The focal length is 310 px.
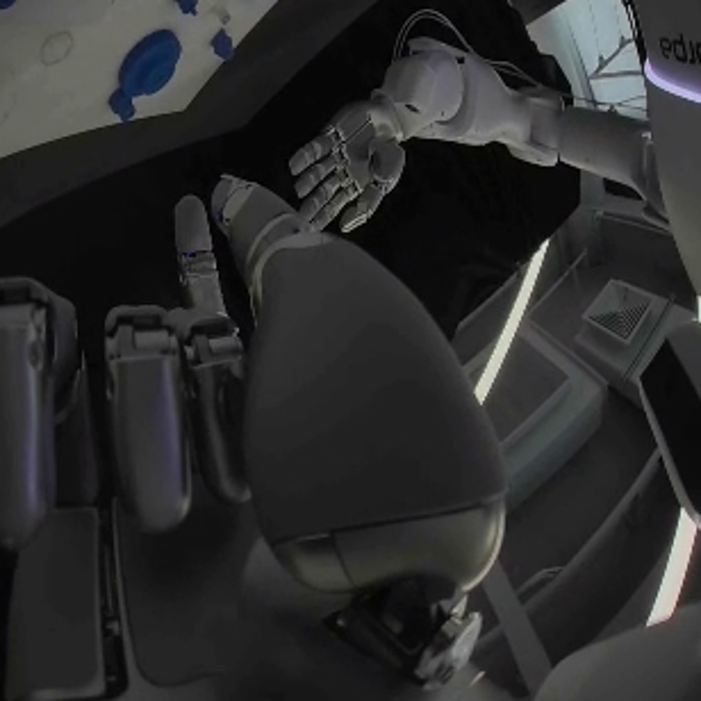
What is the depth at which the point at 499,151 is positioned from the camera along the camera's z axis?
3.674ft

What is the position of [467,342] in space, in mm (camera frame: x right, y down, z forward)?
(1202, -34, 3120)

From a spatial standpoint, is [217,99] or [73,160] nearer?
[73,160]

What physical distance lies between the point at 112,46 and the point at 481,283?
4.814ft

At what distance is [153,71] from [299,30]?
1.031ft

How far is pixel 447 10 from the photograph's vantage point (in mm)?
937

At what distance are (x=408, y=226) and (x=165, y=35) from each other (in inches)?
39.66

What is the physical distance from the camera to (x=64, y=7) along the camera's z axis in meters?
0.058

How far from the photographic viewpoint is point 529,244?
1402 millimetres

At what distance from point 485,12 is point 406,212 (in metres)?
0.905

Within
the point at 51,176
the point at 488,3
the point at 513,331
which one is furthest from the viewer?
the point at 513,331

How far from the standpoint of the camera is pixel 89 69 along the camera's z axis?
11.6 cm

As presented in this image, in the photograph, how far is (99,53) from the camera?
111 mm

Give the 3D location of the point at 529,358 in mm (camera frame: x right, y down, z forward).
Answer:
(1635, 113, 2659)

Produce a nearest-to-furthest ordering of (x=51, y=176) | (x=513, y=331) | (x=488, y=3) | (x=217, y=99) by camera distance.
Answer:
1. (x=51, y=176)
2. (x=217, y=99)
3. (x=488, y=3)
4. (x=513, y=331)

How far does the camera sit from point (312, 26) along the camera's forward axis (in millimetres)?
385

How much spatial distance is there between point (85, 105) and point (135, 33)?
2.67 inches

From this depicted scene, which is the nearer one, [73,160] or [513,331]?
[73,160]

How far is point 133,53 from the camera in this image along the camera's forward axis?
0.450 ft

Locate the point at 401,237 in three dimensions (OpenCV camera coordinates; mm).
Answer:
(192, -315, 1082)

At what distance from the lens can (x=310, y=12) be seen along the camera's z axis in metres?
0.334

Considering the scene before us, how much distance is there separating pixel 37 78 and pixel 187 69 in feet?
0.603

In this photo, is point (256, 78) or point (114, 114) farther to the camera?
point (256, 78)
